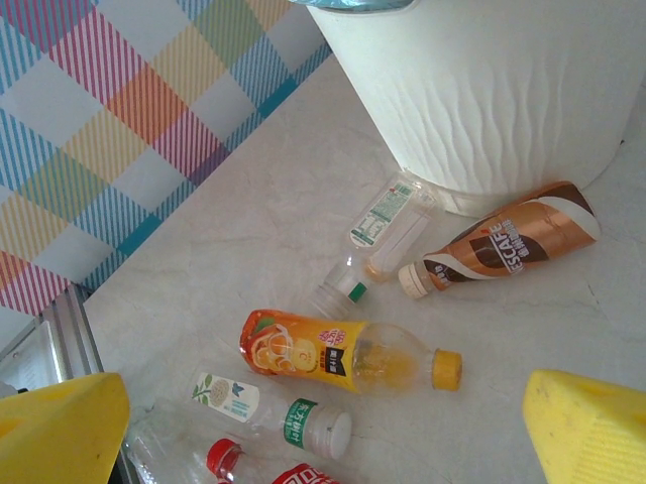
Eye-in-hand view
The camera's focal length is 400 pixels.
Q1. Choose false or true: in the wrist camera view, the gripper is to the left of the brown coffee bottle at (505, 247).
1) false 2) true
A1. 2)

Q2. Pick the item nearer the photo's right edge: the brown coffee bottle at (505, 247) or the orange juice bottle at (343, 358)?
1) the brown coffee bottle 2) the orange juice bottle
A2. 1)

